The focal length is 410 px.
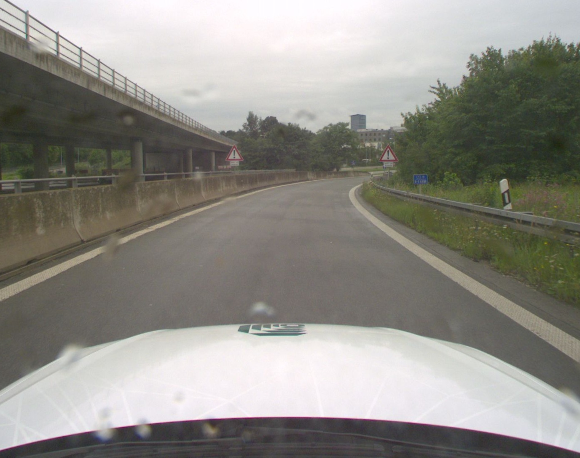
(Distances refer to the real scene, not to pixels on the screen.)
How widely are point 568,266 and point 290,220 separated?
7.22 meters

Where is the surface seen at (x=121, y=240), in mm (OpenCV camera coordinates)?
(-3388, 208, 8098)

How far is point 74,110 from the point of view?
828 inches

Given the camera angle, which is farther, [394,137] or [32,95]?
[394,137]

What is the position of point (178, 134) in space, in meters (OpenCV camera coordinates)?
(-15.93, -13.25, 55.88)

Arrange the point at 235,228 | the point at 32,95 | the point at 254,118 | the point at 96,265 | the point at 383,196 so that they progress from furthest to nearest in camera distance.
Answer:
the point at 254,118 → the point at 32,95 → the point at 383,196 → the point at 235,228 → the point at 96,265

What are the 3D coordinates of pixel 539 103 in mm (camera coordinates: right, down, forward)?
(11579, -5852, 19178)

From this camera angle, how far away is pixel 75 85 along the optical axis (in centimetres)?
1671

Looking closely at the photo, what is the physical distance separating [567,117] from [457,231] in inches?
684

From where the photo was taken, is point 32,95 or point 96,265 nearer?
point 96,265

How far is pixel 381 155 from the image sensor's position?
986 inches

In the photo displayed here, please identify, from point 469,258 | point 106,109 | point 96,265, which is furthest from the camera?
point 106,109

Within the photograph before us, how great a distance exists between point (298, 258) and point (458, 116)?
17.6 meters

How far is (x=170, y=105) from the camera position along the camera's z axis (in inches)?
1467

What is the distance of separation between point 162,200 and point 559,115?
67.4 feet

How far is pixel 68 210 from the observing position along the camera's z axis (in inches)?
286

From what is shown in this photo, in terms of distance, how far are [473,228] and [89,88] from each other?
17.0 meters

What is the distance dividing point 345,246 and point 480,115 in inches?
691

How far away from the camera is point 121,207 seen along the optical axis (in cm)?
951

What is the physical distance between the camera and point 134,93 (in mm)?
25609

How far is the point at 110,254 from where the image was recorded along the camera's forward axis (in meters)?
6.91

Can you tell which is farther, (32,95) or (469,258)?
(32,95)

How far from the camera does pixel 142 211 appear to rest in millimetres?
10522
